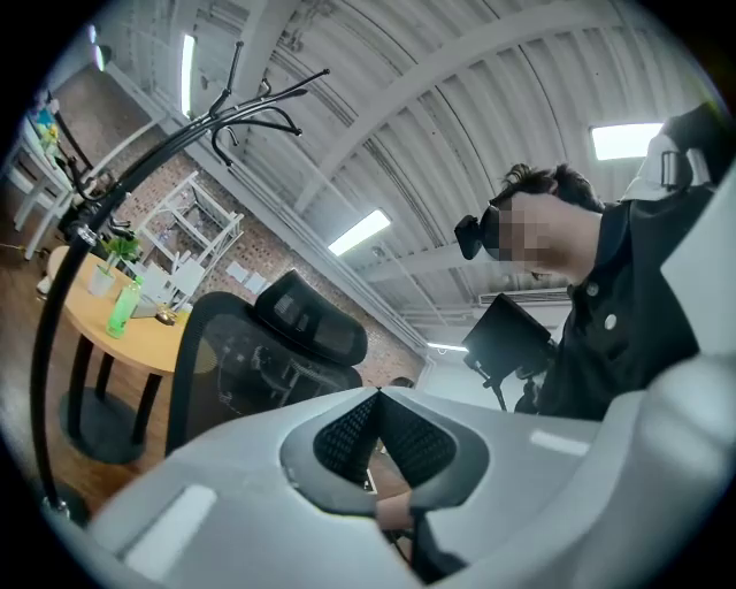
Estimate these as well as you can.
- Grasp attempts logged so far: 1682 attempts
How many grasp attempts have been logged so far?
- 1682 grasp attempts have been logged so far.
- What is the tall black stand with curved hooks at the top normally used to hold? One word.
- Coats
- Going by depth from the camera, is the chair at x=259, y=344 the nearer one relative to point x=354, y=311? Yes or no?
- yes
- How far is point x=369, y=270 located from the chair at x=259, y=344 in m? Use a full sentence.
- Taking depth into account, point x=369, y=270 and the chair at x=259, y=344 are 3.05 m apart.
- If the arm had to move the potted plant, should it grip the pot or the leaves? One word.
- Pot
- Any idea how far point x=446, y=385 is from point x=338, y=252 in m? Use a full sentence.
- The distance separating point x=446, y=385 and point x=338, y=252 is roughly 3.96 m.
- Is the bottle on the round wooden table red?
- No, the bottle on the table is green.
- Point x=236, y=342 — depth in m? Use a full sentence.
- Seen from the camera, point x=236, y=342 lies at a depth of 0.30 m.
